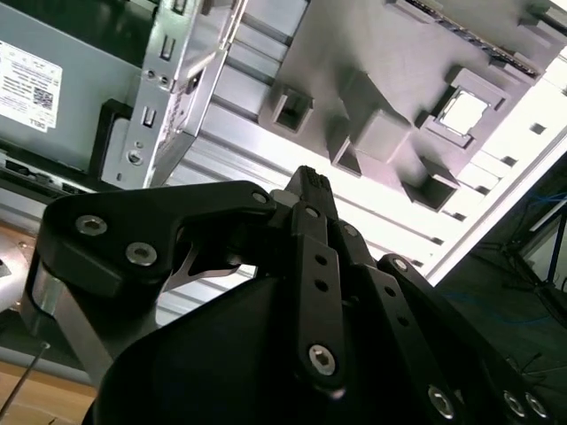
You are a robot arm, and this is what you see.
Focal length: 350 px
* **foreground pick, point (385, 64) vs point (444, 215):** Point (385, 64).
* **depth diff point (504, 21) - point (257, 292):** 215 millimetres.
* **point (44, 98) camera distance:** 196 millimetres.
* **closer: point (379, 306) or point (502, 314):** Point (379, 306).
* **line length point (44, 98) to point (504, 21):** 355 millimetres.
